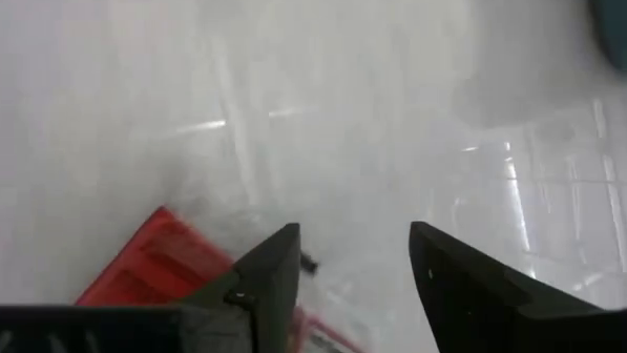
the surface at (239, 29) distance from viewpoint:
5.1in
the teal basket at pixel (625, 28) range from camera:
8.1in
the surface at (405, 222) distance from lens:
6.4in
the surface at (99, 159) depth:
4.3in
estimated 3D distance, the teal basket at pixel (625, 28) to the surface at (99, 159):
11.5in
